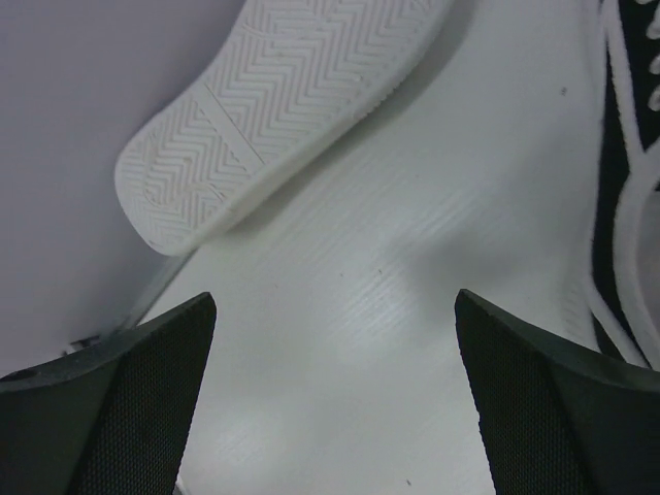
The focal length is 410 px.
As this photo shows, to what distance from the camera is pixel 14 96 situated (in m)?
0.183

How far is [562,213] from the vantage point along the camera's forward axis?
0.204 m

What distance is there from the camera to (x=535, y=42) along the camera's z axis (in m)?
0.206

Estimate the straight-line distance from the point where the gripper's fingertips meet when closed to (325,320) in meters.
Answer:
0.123

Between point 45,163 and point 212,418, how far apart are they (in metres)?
0.216

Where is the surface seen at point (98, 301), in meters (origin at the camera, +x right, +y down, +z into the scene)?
(-0.213, 0.047, 0.360)

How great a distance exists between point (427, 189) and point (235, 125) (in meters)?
0.114

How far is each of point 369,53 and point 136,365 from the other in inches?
6.99

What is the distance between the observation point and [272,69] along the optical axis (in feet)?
0.702

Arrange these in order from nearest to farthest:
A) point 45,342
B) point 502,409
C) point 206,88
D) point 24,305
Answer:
point 502,409, point 206,88, point 24,305, point 45,342

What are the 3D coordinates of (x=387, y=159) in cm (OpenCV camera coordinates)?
(3.1, -5.4, 24.4)

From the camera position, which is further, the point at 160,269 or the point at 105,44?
the point at 160,269

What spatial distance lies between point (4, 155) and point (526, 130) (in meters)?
0.267

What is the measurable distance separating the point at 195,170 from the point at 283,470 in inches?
8.60

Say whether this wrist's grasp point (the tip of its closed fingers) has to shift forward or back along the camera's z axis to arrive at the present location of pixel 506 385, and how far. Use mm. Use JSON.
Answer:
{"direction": "back", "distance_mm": 47}

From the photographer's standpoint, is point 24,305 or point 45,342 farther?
point 45,342

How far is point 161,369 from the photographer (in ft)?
0.343

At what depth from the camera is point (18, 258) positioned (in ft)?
0.852

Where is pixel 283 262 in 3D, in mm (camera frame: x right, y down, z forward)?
(-37, 9, 282)

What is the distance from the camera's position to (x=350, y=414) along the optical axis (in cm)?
26.4

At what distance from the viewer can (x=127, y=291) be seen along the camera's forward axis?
0.376m

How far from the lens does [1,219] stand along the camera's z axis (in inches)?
9.00

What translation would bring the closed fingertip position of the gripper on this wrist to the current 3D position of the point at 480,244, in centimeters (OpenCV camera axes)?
(8.1, -2.1, 7.4)

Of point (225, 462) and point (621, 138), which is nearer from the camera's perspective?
point (621, 138)

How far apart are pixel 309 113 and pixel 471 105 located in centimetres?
8.9

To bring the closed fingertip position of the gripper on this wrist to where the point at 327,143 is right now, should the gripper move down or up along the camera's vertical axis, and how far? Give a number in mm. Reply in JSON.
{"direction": "up", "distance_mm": 78}

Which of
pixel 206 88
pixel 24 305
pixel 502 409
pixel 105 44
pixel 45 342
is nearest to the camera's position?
pixel 502 409
